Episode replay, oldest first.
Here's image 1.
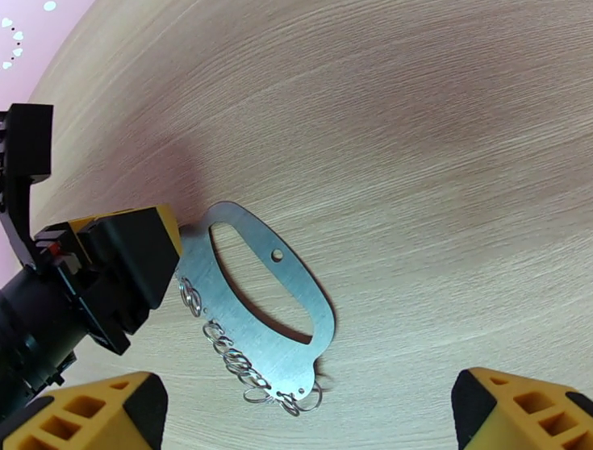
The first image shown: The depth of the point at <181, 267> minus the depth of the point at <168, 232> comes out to 57 mm.
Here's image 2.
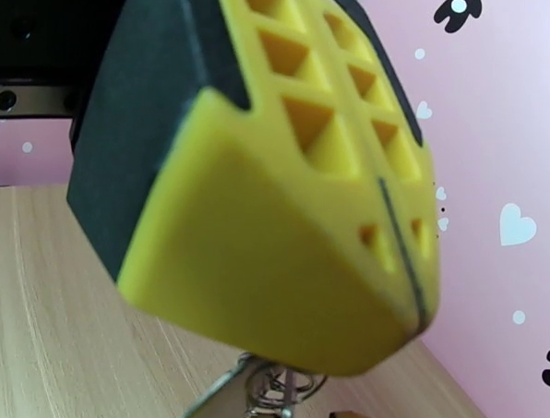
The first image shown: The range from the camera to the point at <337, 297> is 193 mm.
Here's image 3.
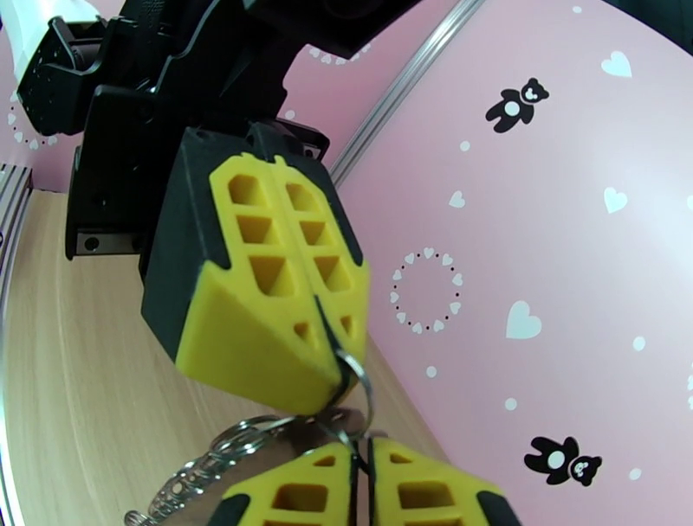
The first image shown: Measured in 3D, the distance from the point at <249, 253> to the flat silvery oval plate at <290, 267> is 31 mm.
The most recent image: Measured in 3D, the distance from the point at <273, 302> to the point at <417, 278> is 677 mm.
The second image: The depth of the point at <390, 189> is 52 mm.
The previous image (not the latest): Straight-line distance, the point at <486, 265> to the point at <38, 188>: 795 mm.
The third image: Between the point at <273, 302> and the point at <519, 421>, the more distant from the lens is the point at <519, 421>.
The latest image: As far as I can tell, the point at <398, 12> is 89 mm from the camera.
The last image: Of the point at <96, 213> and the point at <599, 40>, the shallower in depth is the point at <96, 213>.
